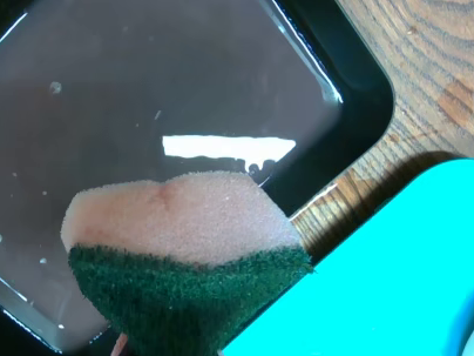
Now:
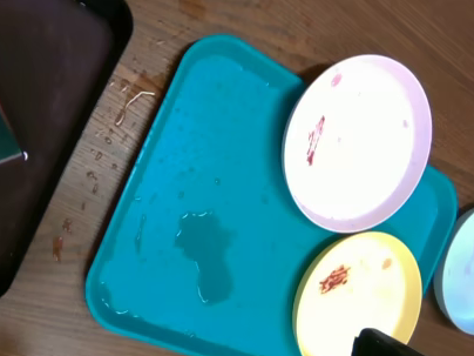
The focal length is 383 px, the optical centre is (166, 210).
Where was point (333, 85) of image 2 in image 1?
out of view
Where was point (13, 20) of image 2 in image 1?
[219, 55]
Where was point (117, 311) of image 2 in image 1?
out of view
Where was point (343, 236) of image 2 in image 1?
out of view
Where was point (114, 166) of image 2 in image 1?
hidden
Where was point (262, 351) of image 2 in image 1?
out of view
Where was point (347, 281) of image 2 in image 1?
out of view
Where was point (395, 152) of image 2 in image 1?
out of view
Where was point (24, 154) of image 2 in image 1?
hidden
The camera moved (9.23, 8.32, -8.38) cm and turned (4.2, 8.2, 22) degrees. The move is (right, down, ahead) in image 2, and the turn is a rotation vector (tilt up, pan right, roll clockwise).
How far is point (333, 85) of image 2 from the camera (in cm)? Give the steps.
In image 1: out of view, so can't triangulate
Depth ~ 38.7 cm
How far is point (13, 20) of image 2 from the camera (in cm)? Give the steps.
In image 1: (219, 55)
Lens distortion: small
Corrected for the turn = (219, 55) rotated by (-4.2, -8.2, -22) degrees = (110, 88)
Parallax in x = 110 - 13 = 97 px
Pixels from centre = 110 - 166 = -56 px
Depth = (focal length * move right - pixels from centre * move ahead) / parallax = (383 * 9.23 - (-56) * (-8.38)) / 97 = (3535.09 - 469.28) / 97 = 3065.81 / 97 = 31.6 cm
